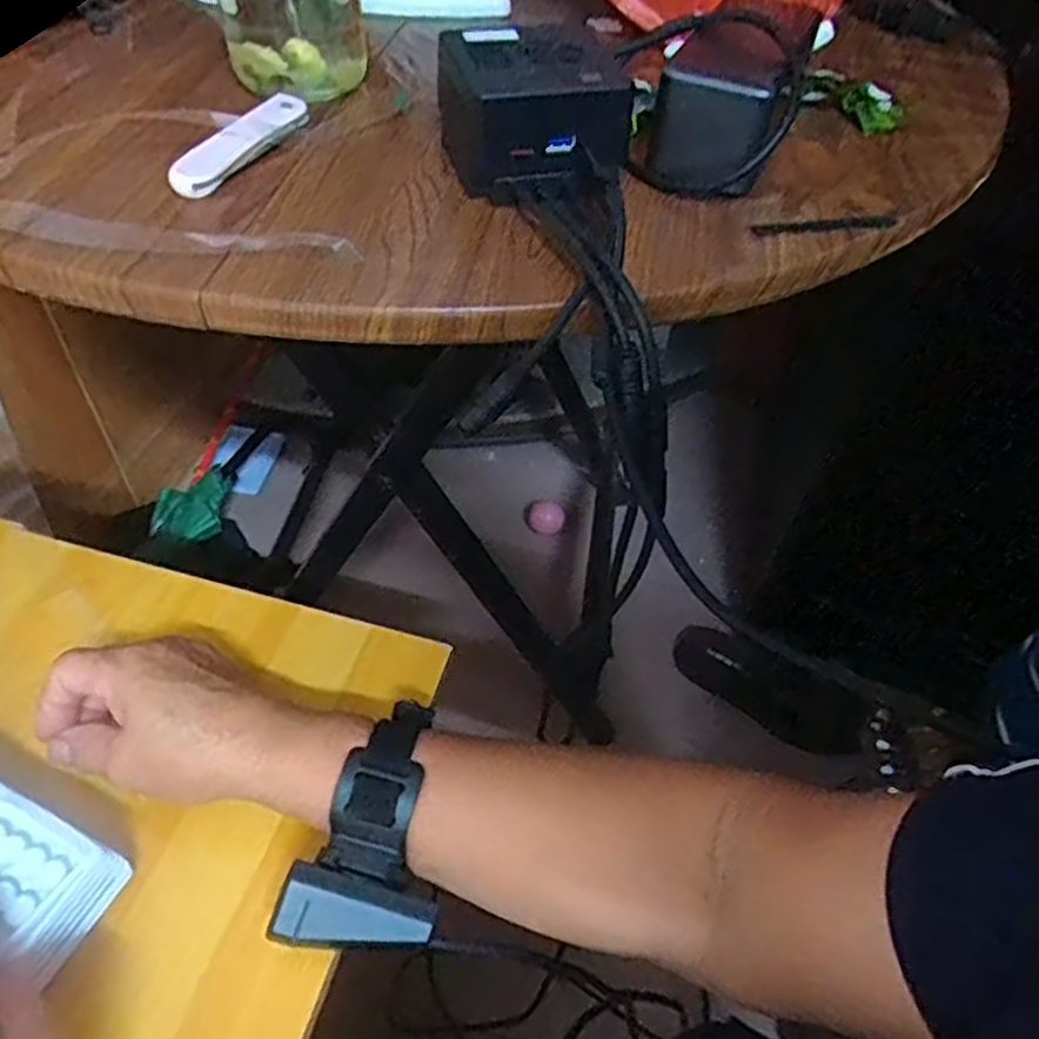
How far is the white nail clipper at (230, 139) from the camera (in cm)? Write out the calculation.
Opposite edges: (173, 191), (300, 98)
True size ≈ 7.6 cm
Size in the image = √((300 − 173)² + (191 − 98)²) = 157 px
Focal length ≈ 770 px
Distance = focal length × true size ÷ size in the image = 770 × 7.6 ÷ 157 = 37.3 cm
